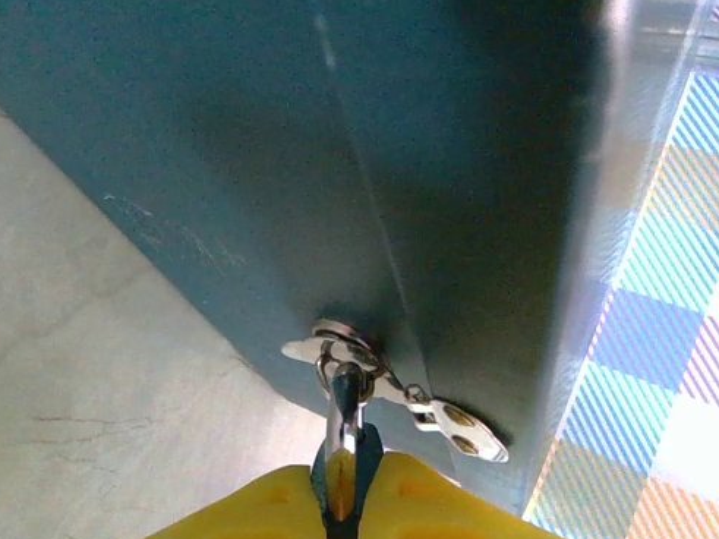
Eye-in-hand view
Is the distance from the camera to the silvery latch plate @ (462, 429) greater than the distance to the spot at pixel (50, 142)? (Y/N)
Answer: Y.
